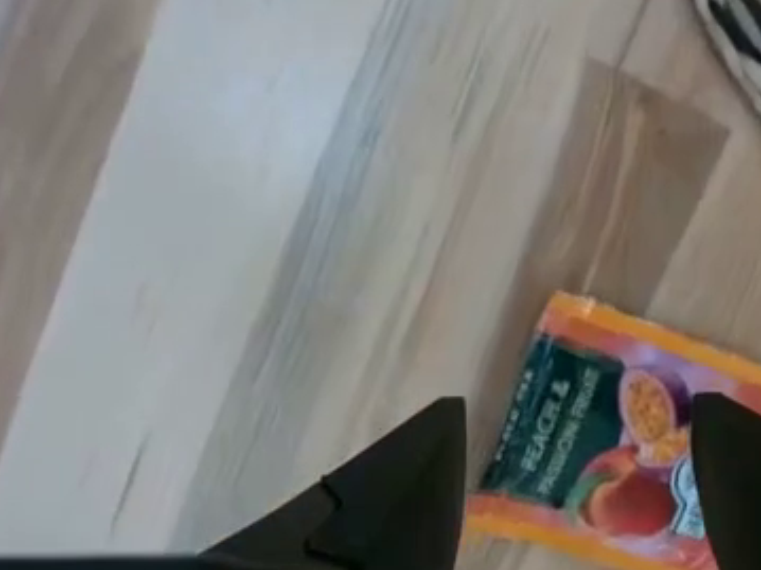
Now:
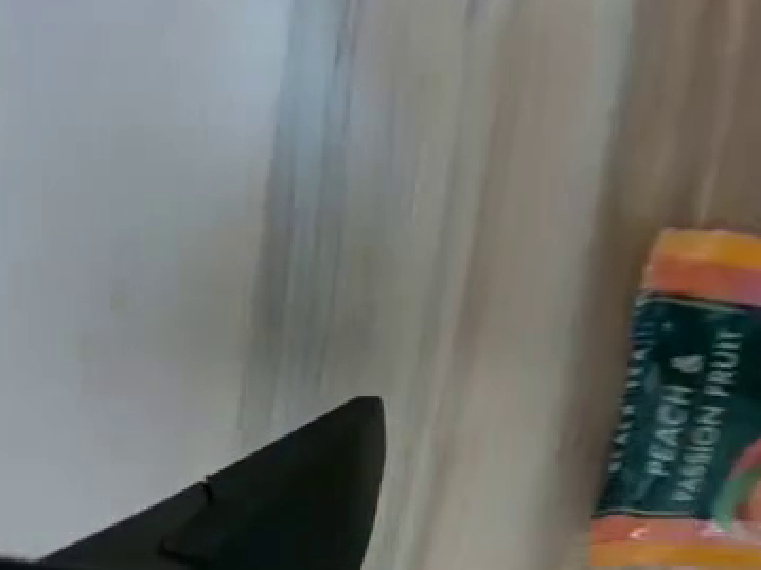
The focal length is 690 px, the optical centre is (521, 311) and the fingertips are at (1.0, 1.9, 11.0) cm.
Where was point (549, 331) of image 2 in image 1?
[470, 348]
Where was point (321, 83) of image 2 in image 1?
[348, 156]
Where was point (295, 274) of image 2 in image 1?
[303, 275]
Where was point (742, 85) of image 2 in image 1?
[624, 211]
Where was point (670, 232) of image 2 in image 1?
[563, 294]
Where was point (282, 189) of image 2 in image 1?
[308, 217]
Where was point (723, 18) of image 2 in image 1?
[617, 169]
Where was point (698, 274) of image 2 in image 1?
[577, 326]
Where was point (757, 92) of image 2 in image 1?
[633, 216]
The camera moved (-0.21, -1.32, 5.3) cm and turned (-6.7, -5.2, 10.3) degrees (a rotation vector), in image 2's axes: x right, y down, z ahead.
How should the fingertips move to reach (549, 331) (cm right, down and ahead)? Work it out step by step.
Match in image 1: (470, 348)
Lens distortion: small
Without the rotation = (470, 348) rotated by (6.7, 5.2, -10.3) degrees = (533, 270)
Shift in y = 270 - 331 = -61 px
Pixels from centre = 270 - 311 = -41 px
Depth = (focal length · move down - pixels from centre · move ahead) / shift = (690 · (-1.32) - (-41) · 5.3) / (-61) = (-910.8 - (-217.3)) / (-61) = -693.5 / (-61) = 11.4 cm
Right of the camera = (x - centre x) · depth / focal length = (549 - 521) · 11.4 / 690 = 0.5 cm
Down from the camera = (y - centre y) · depth / focal length = (331 - 311) · 11.4 / 690 = 0.3 cm
From the fingertips = (right, down, depth) - fingertips = (0.5, 0.3, 11.4) - (1.0, 1.9, 11.0) = (-0.5, -1.6, 0.4) cm
Between the fingers? maybe
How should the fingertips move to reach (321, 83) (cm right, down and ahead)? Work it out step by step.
Match in image 1: (348, 156)
Lens distortion: small
Without the rotation = (348, 156) rotated by (6.7, 5.2, -10.3) degrees = (376, 102)
Shift in x = 376 - 321 = 55 px
Pixels from centre = 376 - 521 = -145 px
Depth = (focal length · move right - pixels from centre · move ahead) / shift = (690 · (-0.21) - (-145) · 5.3) / 55 = (-144.9 - (-768.5)) / 55 = 623.6 / 55 = 11.3 cm
Right of the camera = (x - centre x) · depth / focal length = (321 - 521) · 11.3 / 690 = -3.3 cm
Down from the camera = (y - centre y) · depth / focal length = (83 - 311) · 11.3 / 690 = -3.7 cm
From the fingertips = (right, down, depth) - fingertips = (-3.3, -3.7, 11.3) - (1.0, 1.9, 11.0) = (-4.3, -5.6, 0.3) cm
Between the fingers? no
